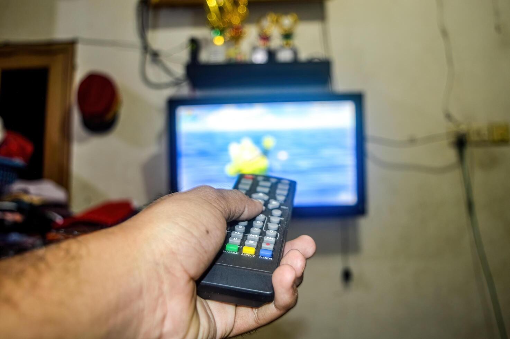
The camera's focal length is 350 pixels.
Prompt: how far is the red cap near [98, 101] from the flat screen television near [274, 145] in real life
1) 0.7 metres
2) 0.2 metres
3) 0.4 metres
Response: 1)

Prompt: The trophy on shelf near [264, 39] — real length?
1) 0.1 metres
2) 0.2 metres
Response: 2)

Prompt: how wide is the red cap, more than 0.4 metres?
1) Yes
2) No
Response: 2)

